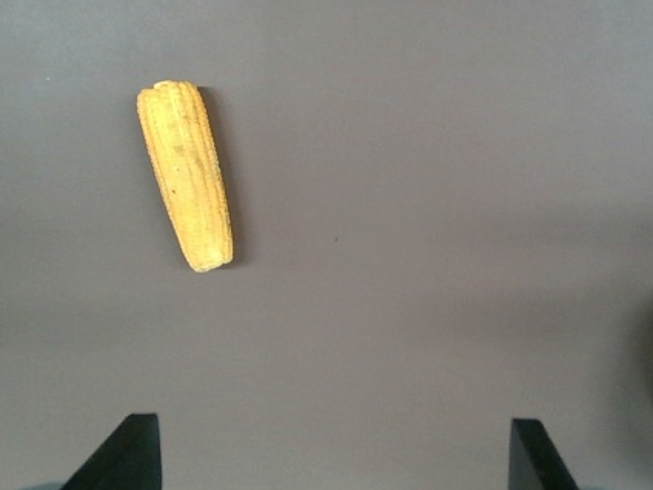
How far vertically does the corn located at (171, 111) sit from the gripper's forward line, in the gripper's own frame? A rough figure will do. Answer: up 10 centimeters
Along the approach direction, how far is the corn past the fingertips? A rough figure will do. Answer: ~31 centimeters
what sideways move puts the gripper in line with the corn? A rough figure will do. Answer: left 15 centimeters
